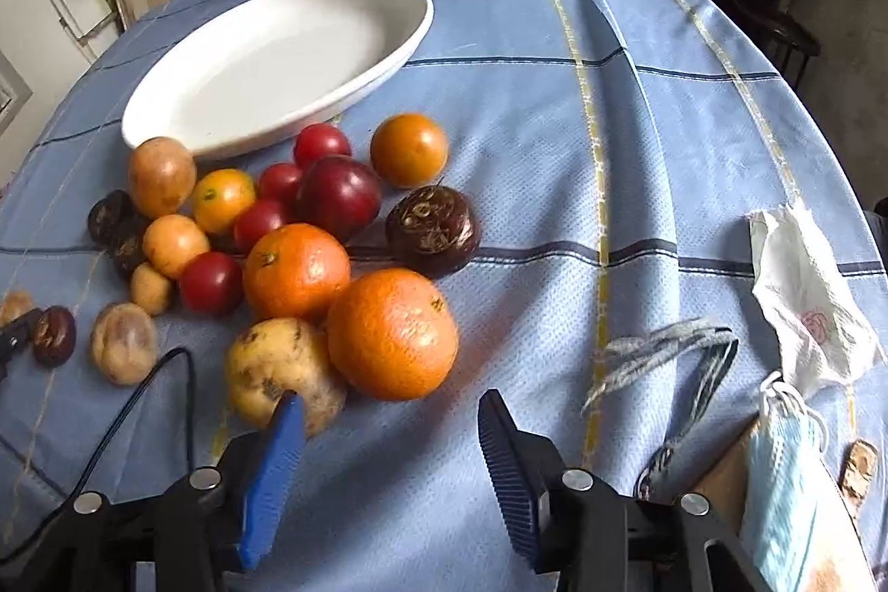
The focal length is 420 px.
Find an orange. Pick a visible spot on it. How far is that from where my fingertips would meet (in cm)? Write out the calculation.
Where the fingertips would meet: at (397, 409), depth ≈ 12.9 cm
Orange: at (392, 332), depth ≈ 12.8 cm
Forward = object depth - fingertip depth = 12.8 - 12.9 = -0.1 cm
Right of the fingertips ≈ -0.1 cm
Down from the fingertips ≈ -2.5 cm
Total distance = √(forward² + right² + down²) = √((-0.1)² + (-0.1)² + (-2.5)²) = 2.5 cm
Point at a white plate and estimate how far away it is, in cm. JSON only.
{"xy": [291, 57], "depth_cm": 29.3}
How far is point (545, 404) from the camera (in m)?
0.143
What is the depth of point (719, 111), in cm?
19.1
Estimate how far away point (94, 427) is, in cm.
18.1
